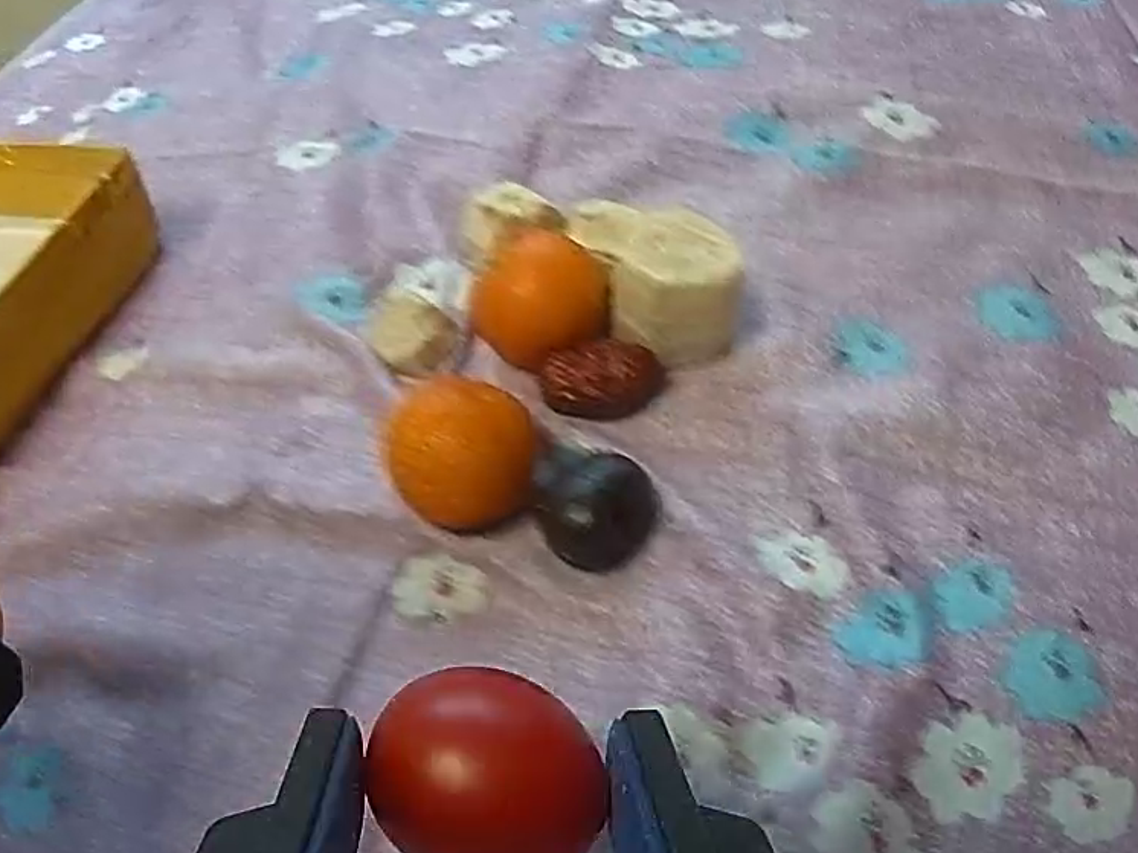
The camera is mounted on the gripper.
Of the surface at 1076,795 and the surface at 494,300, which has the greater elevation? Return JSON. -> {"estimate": "surface at 494,300"}
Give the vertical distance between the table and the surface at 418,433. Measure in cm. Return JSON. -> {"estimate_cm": 2.5}
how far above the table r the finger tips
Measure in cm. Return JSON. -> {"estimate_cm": 5.1}
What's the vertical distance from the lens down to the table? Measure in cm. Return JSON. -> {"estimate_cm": 17.2}
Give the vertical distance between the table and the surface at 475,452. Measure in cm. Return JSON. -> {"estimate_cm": 2.4}
